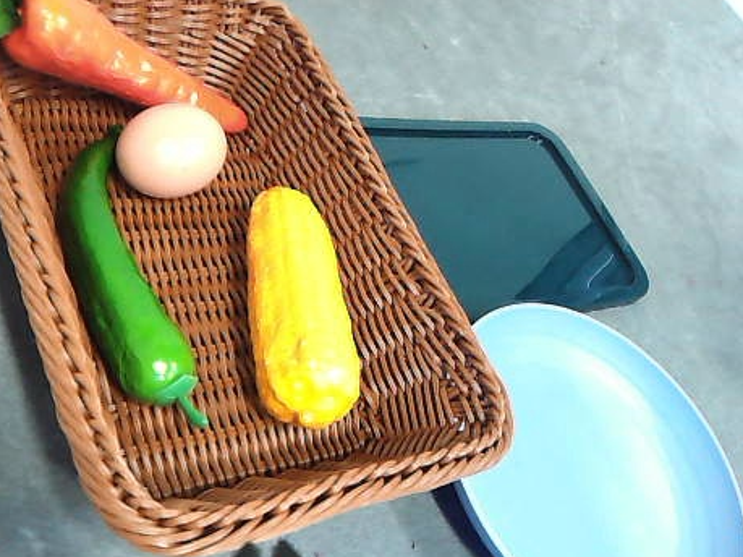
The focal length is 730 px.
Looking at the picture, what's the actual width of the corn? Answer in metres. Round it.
0.04 m
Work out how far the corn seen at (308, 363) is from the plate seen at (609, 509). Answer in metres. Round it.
0.22 m
